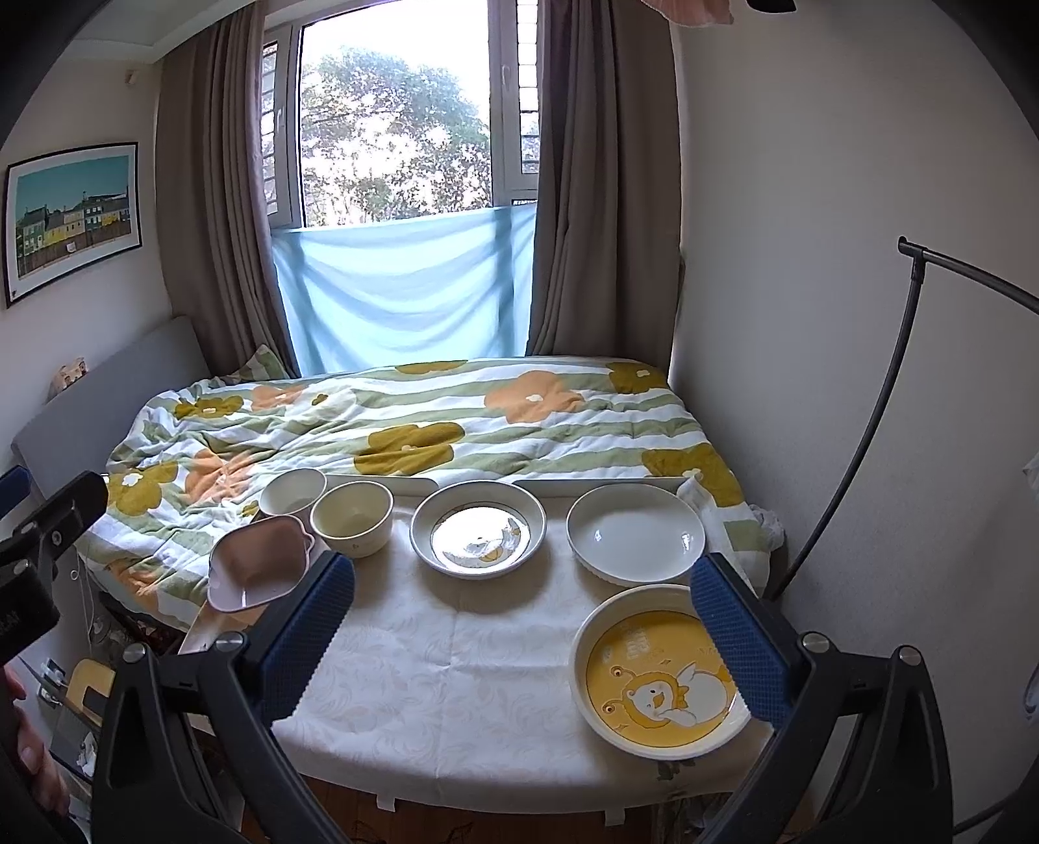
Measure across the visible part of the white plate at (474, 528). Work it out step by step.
Real size ≈ 17.2 cm
Opposite edges: (410, 529), (545, 529)
Size in the image = 545 − 410 = 135 px
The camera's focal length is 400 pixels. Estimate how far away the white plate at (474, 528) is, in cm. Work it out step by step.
Depth = focal length × real size ÷ size in the image = 400 × 17.2 ÷ 135 = 51.0 cm
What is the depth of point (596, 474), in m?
0.899
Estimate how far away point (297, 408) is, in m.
1.175
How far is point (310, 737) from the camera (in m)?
0.260
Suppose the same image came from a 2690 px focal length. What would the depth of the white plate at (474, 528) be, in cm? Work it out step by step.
Depth = focal length × real size ÷ size in the image = 2690 × 17.2 ÷ 135 = 342.7 cm
